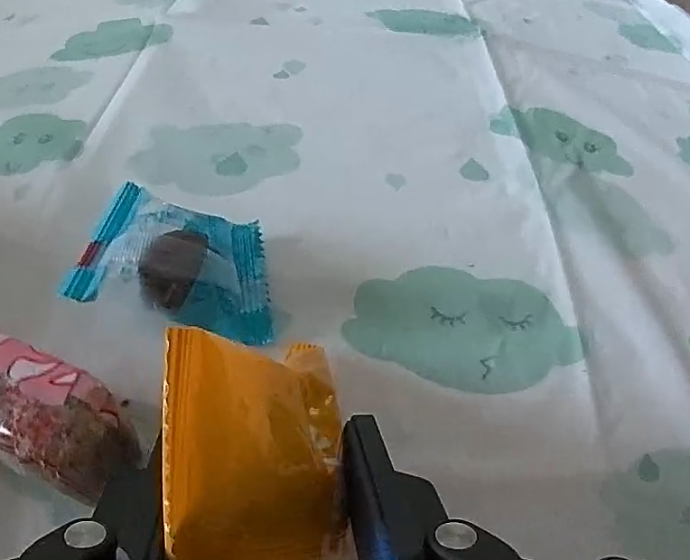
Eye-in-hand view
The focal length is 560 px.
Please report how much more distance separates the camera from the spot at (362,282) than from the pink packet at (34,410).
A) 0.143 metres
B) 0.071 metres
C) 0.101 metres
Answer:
B)
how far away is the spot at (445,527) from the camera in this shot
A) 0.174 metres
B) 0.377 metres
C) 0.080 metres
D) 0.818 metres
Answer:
C)
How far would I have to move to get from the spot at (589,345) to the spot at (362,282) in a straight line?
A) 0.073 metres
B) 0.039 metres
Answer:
A)
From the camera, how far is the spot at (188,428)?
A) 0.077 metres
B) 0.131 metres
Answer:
A)
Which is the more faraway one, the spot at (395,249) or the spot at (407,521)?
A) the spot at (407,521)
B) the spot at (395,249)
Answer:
B)
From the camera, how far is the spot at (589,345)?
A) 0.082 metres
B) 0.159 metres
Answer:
B)
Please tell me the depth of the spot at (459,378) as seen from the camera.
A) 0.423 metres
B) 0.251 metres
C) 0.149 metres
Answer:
C)
